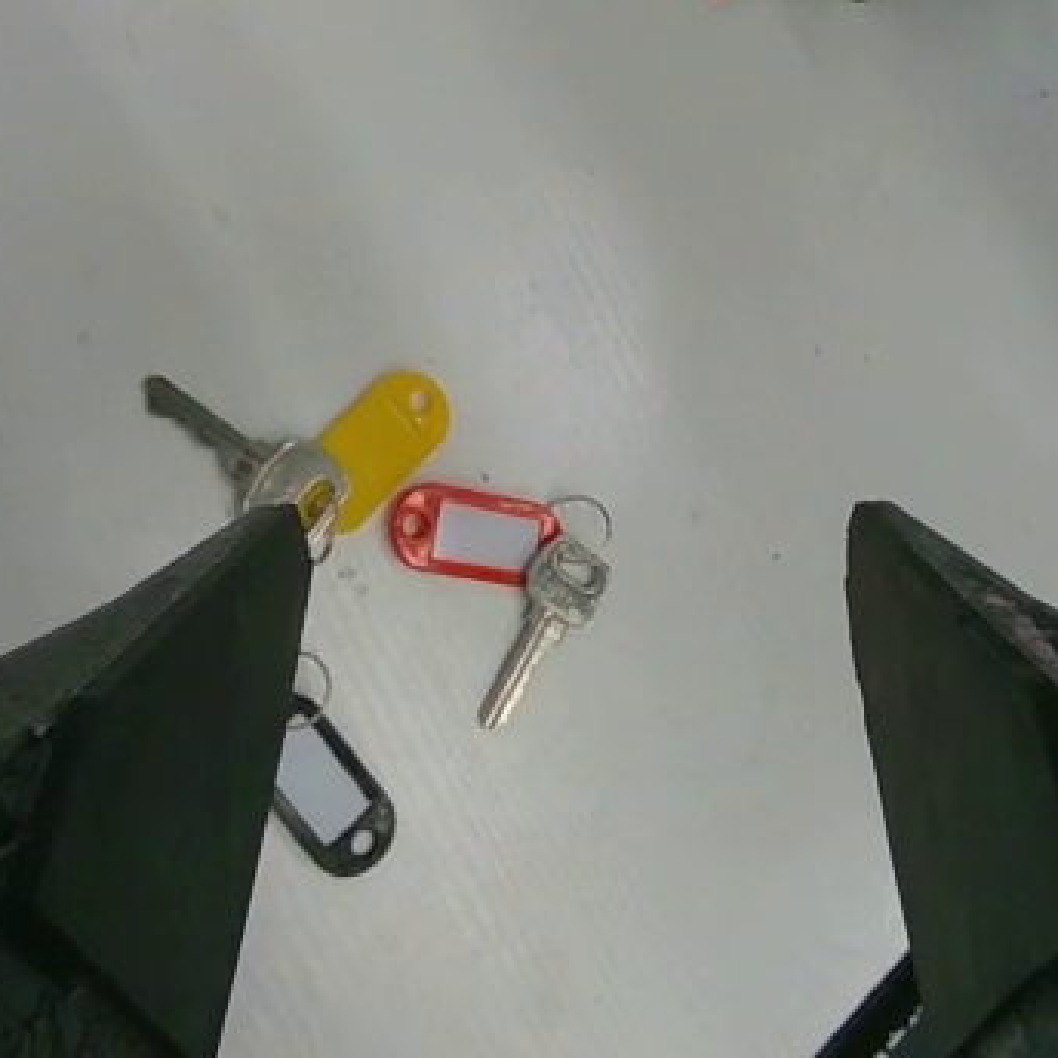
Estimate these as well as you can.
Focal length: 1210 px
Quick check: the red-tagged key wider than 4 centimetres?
No
